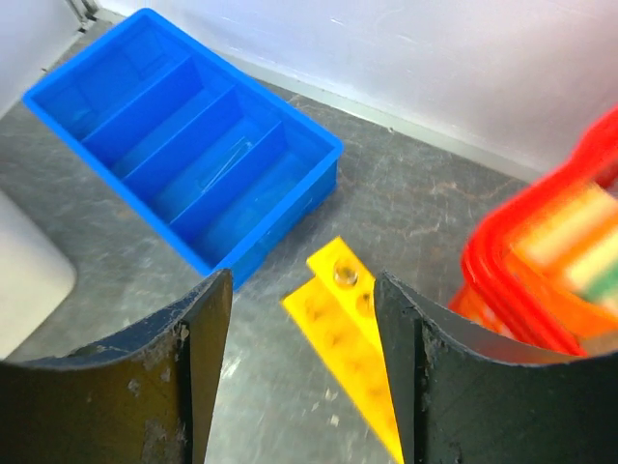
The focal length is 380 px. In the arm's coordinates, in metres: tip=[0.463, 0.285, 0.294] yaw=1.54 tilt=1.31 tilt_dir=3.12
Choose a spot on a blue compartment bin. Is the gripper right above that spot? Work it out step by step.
Blue compartment bin: at (209, 155)
Going straight down, the gripper lands at: (315, 358)
Gap right in the image ≈ -0.134 m
Gap up in the image ≈ 0.255 m
Image right, in the arm's axes = (cos(yaw), sin(yaw)) = (cos(1.54), sin(1.54)) = (0.031, 1.000)
Image up, in the arm's axes = (-sin(yaw), cos(yaw)) = (-1.000, 0.031)
Move = gap right × image right + gap up × image up = -0.134 × (0.031, 1.000) + 0.255 × (-1.000, 0.031) = (-0.259, -0.126) m
Target = tip + move = (0.463, 0.285) + (-0.259, -0.126) = (0.204, 0.159) m
Length of the move = √((-0.259)² + (-0.126)²) = 0.288 m
Lined up (within 0.02 m)? 0.288 ≥ 0.02, so no
